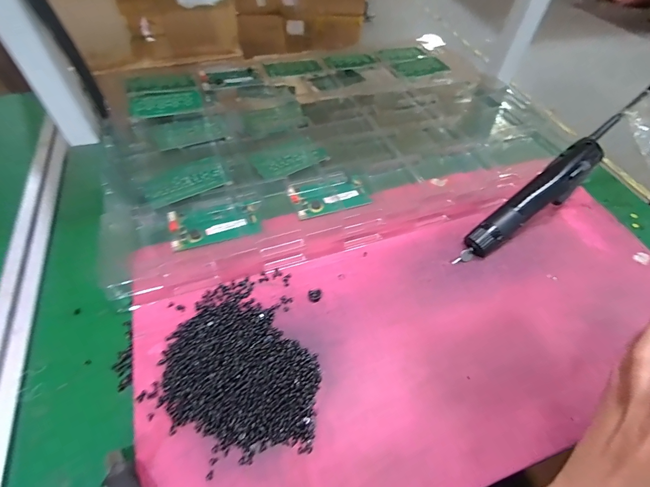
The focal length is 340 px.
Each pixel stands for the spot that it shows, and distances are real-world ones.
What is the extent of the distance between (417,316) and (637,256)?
303 millimetres

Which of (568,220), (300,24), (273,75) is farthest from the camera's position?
(300,24)

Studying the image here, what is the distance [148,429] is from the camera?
0.955 ft

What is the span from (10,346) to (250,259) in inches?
9.58

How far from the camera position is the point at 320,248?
412 mm

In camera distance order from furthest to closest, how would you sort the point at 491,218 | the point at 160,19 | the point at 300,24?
1. the point at 300,24
2. the point at 160,19
3. the point at 491,218

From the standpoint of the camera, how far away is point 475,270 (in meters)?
0.411

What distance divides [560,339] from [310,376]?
26.9cm

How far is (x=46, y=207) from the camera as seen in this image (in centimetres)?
44.2

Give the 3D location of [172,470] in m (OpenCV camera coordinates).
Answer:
(-0.123, 0.183, 0.275)

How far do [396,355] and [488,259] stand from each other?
0.577 ft

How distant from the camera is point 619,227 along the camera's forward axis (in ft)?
1.502

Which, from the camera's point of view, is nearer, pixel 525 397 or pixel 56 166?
pixel 525 397

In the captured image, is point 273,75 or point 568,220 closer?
point 568,220

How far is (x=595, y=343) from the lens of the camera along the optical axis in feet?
1.165

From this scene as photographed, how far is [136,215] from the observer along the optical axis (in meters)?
0.408

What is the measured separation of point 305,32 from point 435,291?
2.169 m

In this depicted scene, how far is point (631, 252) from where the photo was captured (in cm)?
43.1

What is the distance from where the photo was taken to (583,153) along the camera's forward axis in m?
0.413

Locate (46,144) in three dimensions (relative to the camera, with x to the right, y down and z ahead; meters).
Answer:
(-0.413, -0.148, 0.505)

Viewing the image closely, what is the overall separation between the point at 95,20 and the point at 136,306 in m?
0.795

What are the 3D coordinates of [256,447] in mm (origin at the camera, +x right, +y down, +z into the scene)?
(-58, 172, 288)

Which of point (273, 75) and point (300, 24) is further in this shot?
point (300, 24)
